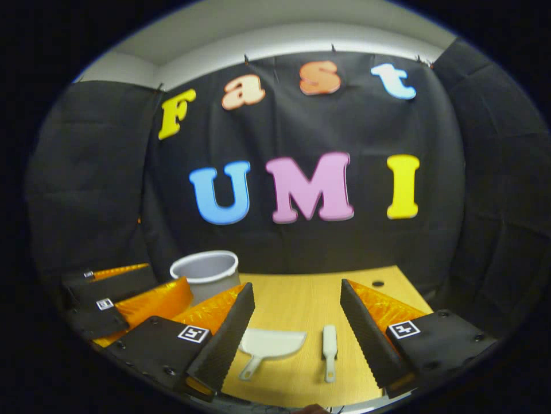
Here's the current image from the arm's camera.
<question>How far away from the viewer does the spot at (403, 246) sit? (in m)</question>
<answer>0.519 m or so.</answer>
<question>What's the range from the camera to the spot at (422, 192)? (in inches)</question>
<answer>That's 18.6 in.</answer>
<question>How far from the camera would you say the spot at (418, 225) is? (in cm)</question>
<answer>The spot at (418, 225) sits about 49.9 cm away.</answer>
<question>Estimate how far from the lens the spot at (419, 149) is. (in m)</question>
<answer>About 0.447 m.</answer>
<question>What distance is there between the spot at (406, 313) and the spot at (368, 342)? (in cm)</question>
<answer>roughly 2.8 cm</answer>
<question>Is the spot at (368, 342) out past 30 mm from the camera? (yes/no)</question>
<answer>Yes.</answer>
